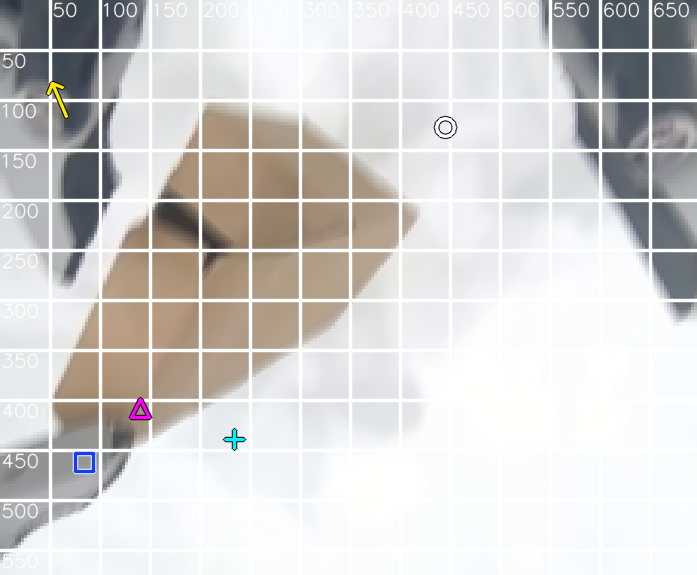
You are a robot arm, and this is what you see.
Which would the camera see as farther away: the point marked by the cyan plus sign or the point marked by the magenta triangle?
point marked by the cyan plus sign
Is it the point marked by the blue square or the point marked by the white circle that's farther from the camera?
point marked by the white circle
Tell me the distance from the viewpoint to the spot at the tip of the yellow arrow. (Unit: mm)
76
